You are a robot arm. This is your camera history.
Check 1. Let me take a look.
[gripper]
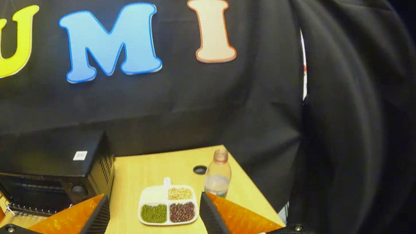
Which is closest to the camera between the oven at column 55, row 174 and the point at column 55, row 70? oven at column 55, row 174
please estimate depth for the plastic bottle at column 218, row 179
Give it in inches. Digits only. 15
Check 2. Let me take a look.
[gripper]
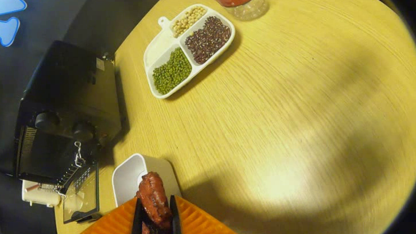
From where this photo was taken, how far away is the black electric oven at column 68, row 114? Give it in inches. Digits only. 8
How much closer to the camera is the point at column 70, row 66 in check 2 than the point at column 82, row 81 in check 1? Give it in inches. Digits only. 9
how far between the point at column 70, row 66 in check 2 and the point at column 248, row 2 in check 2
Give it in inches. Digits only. 13
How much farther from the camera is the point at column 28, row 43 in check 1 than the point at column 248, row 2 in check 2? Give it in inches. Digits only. 6
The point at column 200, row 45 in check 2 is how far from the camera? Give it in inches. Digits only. 9
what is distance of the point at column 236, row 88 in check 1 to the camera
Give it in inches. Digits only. 28
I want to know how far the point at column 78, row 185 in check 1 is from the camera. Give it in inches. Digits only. 11
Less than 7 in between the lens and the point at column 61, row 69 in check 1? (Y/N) N
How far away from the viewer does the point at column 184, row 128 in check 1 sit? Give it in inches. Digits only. 27
